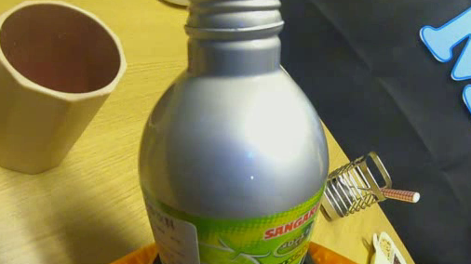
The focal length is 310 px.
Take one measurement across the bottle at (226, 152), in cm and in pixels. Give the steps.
Physical size: about 5.8 cm
Endpoints: (144, 127), (326, 182)
Size in pixels = sqrt((326 - 144)^2 + (182 - 127)^2) = 190 px
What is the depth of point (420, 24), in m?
0.609
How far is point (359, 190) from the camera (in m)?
0.419
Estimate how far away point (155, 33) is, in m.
0.431
